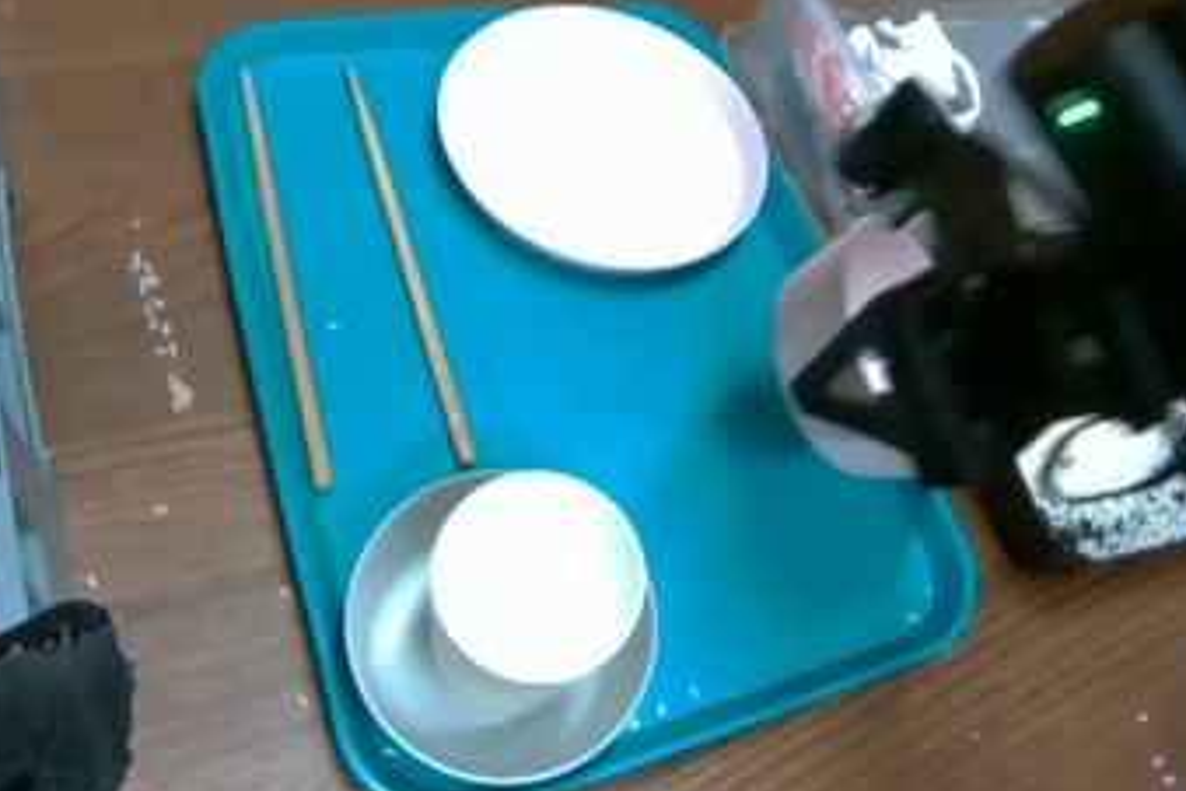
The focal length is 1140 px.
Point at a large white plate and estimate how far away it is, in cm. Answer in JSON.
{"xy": [596, 120], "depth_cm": 64.6}
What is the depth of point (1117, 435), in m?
0.636
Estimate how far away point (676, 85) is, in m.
0.671
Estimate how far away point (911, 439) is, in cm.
38.5
